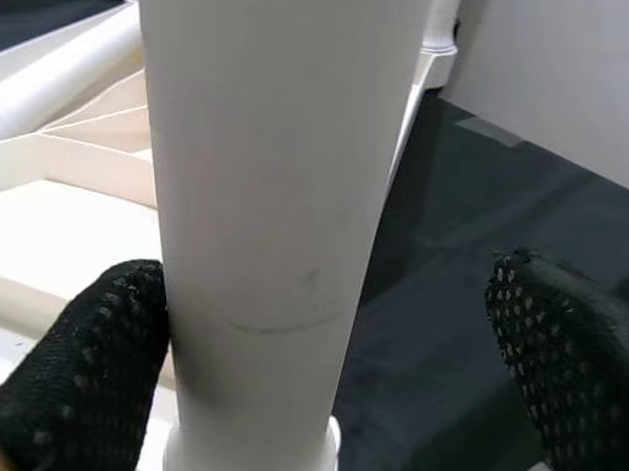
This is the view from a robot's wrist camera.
Operator: I'm wondering how far the upright white leg at (260, 183) is from pixel (375, 361).
A: 56 mm
B: 180 mm
C: 31 mm
D: 101 mm
Robot: B
Operator: For this image, determine the depth of pixel (293, 384).
A: 385 mm
B: 86 mm
C: 234 mm
D: 142 mm
Robot: B
Operator: Estimate, in the real 3D scene, the distance from pixel (293, 384) to pixel (332, 389).
Robot: 14 mm.
Operator: What is the depth value of the upright white leg at (260, 183)?
A: 64 mm
B: 219 mm
C: 145 mm
D: 96 mm
Robot: A
Operator: Give me the range from the camera to pixel (297, 183).
A: 104 mm
B: 64 mm
Robot: B
Operator: How far away does pixel (375, 361) sit from the point where this was shot?
A: 474 mm
B: 228 mm
Robot: B
Operator: depth of pixel (147, 48)
A: 16 mm
B: 33 mm
C: 65 mm
Robot: C
Operator: Seen from the camera, which is farther off, pixel (332, 389) or pixel (337, 12)?
A: pixel (337, 12)
B: pixel (332, 389)
Robot: B
